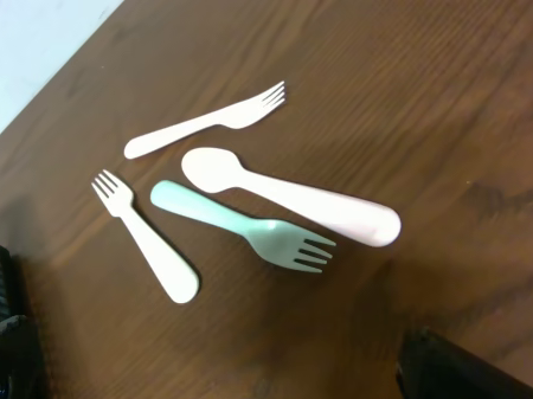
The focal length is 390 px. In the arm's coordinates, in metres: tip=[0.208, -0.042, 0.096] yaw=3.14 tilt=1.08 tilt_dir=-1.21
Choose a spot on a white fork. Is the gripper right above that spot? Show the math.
White fork: pixel (149, 243)
Going straight down, the gripper lands at: (352, 392)
Offset right in the image ≈ -0.131 m
Offset up in the image ≈ 0.109 m
Image right, in the arm's axes = (cos(yaw), sin(yaw)) = (cos(3.14), sin(3.14)) = (-1.000, 0.002)
Image up, in the arm's axes = (-sin(yaw), cos(yaw)) = (-0.002, -1.000)
Move = offset right * image right + offset up * image up = -0.131 * (-1.000, 0.002) + 0.109 * (-0.002, -1.000) = (0.131, -0.109) m
New position = tip + move = (0.208, -0.042) + (0.131, -0.109) = (0.339, -0.151) m
Length of the move = sqrt(0.131^2 + (-0.109)^2) = 0.170 m
Lined up (within 0.02 m)? 0.170 >= 0.02, so no
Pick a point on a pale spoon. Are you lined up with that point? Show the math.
Pale spoon: pixel (297, 195)
Going straight down, the gripper lands at: (352, 392)
Offset right in the image ≈ -0.013 m
Offset up in the image ≈ 0.110 m
Image right, in the arm's axes = (cos(yaw), sin(yaw)) = (cos(3.14), sin(3.14)) = (-1.000, 0.002)
Image up, in the arm's axes = (-sin(yaw), cos(yaw)) = (-0.002, -1.000)
Move = offset right * image right + offset up * image up = -0.013 * (-1.000, 0.002) + 0.110 * (-0.002, -1.000) = (0.013, -0.110) m
New position = tip + move = (0.208, -0.042) + (0.013, -0.110) = (0.221, -0.152) m
Length of the move = sqrt(0.013^2 + (-0.110)^2) = 0.111 m
Lined up (within 0.02 m)? 0.111 >= 0.02, so no
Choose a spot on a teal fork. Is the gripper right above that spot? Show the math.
Teal fork: pixel (244, 225)
Going straight down, the gripper lands at: (352, 392)
Offset right in the image ≈ -0.050 m
Offset up in the image ≈ 0.100 m
Image right, in the arm's axes = (cos(yaw), sin(yaw)) = (cos(3.14), sin(3.14)) = (-1.000, 0.002)
Image up, in the arm's axes = (-sin(yaw), cos(yaw)) = (-0.002, -1.000)
Move = offset right * image right + offset up * image up = -0.050 * (-1.000, 0.002) + 0.100 * (-0.002, -1.000) = (0.050, -0.100) m
New position = tip + move = (0.208, -0.042) + (0.050, -0.100) = (0.258, -0.142) m
Length of the move = sqrt(0.050^2 + (-0.100)^2) = 0.112 m
Lined up (within 0.02 m)? 0.112 >= 0.02, so no
